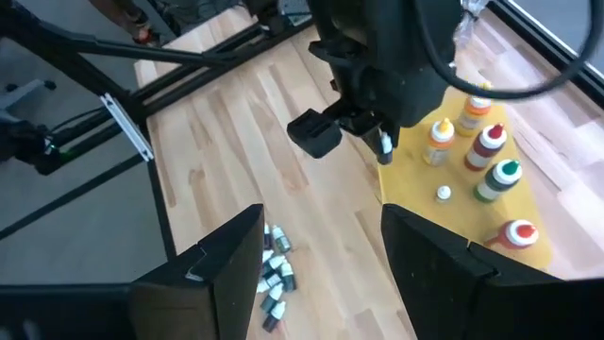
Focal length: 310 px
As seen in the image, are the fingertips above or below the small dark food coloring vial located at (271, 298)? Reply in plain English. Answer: In the image, the fingertips are above the small dark food coloring vial located at (271, 298).
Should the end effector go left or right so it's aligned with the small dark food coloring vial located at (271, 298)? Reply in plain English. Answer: That's left.
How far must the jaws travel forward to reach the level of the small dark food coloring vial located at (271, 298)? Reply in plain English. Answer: That'd be 27.1 centimeters.
